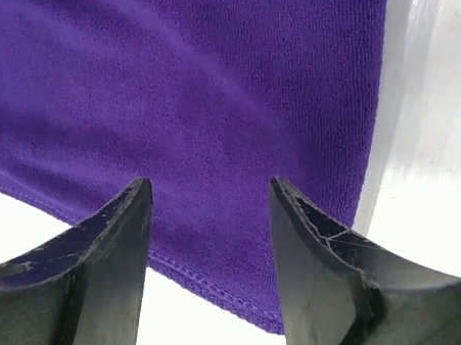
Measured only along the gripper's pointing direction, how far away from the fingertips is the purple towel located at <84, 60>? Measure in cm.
7.0 centimetres
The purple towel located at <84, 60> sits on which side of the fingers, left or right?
left
